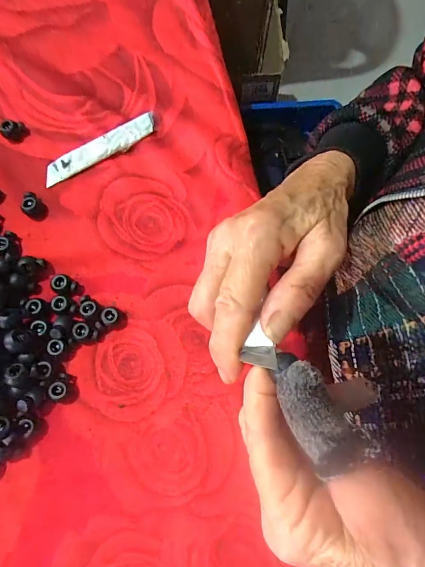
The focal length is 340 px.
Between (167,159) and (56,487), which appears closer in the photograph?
(56,487)

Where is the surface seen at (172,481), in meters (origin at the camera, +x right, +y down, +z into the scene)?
(-0.027, 0.135, 0.228)

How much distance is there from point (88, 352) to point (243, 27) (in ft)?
2.49

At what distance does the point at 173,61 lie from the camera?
310 mm

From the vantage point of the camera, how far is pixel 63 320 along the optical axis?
25.4 cm

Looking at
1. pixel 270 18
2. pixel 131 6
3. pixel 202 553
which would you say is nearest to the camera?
pixel 202 553

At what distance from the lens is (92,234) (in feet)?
0.88

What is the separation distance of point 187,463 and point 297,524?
10.8cm

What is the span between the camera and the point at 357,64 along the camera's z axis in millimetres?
1024

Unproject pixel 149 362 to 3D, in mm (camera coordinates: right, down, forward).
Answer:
(-46, 59, 249)

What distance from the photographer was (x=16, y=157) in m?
0.28

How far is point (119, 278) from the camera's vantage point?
0.870ft

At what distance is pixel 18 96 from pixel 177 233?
0.627 ft

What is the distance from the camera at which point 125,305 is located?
0.26 m

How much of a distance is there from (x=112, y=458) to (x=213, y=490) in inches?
2.84

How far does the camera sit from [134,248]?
0.873ft

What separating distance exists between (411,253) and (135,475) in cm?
22.4

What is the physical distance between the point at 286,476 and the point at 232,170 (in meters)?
0.23

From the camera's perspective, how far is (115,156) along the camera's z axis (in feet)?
0.94

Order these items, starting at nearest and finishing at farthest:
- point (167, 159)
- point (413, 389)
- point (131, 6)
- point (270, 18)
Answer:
point (413, 389) < point (167, 159) < point (131, 6) < point (270, 18)

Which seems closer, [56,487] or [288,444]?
[288,444]

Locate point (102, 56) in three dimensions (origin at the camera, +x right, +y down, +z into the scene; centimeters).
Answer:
(-10.1, -20.9, 31.0)

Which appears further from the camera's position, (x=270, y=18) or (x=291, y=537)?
(x=270, y=18)
